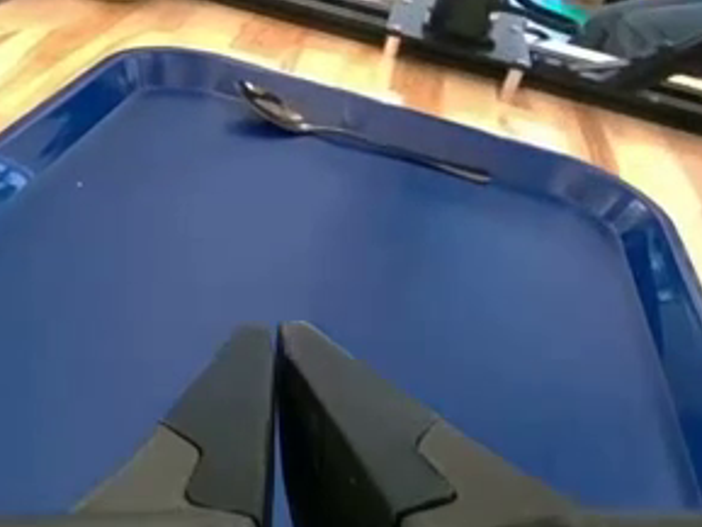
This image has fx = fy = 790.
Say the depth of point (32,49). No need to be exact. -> approx. 51 cm
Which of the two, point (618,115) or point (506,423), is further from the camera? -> point (618,115)
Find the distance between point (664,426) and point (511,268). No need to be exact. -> approx. 11 cm
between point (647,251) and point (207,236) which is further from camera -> point (647,251)
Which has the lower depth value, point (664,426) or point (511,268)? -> point (664,426)
